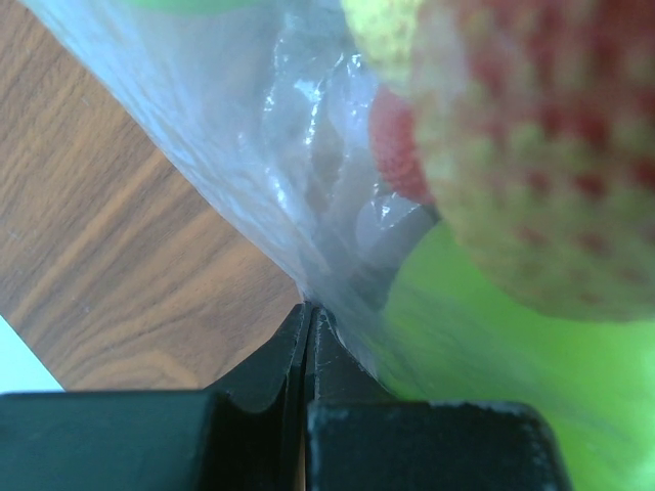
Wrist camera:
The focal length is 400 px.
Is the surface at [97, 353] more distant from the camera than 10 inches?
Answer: No.
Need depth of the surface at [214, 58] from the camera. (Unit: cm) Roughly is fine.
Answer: About 13 centimeters.
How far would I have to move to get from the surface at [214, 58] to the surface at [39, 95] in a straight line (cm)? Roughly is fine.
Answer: About 9 centimeters.
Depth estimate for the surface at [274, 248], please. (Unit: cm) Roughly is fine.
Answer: About 15 centimeters.
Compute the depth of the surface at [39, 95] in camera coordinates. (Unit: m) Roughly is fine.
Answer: About 0.16 meters.
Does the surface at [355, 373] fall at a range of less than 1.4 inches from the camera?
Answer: No.
